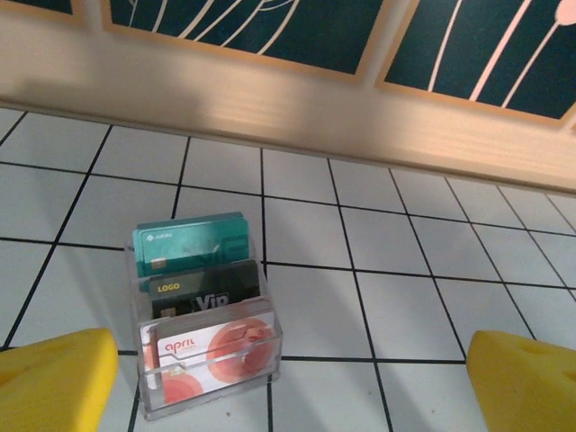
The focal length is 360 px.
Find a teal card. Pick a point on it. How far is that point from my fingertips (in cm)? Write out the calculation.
Where the fingertips would meet: pixel (291, 347), depth ~ 9.4 cm
Teal card: pixel (191, 246), depth ~ 28.4 cm
Ahead = object depth - fingertip depth = 28.4 - 9.4 = 19.0 cm
Right of the fingertips ~ -7.7 cm
Down from the fingertips ~ -1.2 cm
Total distance = sqrt(ahead**2 + right**2 + down**2) = sqrt(19.0**2 + (-7.7)**2 + (-1.2)**2) = 20.5 cm
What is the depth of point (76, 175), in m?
0.391
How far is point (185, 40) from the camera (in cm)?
43.4
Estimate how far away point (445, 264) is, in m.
0.434
